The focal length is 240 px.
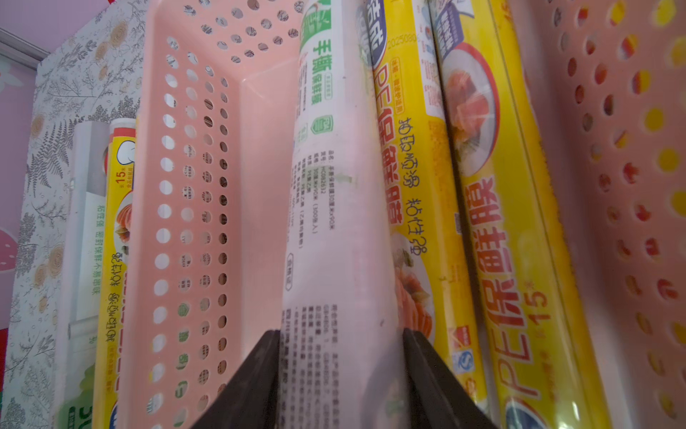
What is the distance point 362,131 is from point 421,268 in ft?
0.236

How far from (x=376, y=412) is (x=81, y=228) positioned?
1.019 ft

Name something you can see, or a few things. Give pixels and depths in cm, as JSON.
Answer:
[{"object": "white roll", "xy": [330, 222], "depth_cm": 10.4}]

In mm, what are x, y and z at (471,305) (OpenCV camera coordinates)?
(68, 45, 122)

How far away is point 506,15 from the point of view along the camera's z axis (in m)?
0.128

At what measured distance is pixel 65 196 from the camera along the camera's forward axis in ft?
1.116

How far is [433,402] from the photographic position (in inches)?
2.63

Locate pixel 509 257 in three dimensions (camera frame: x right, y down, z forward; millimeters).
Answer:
(79, 20, 111)

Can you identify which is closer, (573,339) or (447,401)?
(447,401)

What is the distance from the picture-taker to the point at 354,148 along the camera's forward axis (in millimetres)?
120

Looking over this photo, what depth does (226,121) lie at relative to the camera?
8.54 inches

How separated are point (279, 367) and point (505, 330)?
0.101 m

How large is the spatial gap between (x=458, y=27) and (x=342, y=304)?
149mm

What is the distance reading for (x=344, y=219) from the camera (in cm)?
10.4

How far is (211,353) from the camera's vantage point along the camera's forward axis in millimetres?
173

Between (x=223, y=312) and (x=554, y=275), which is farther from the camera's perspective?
(x=223, y=312)

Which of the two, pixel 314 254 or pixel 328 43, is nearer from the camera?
pixel 314 254

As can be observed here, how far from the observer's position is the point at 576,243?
0.132m
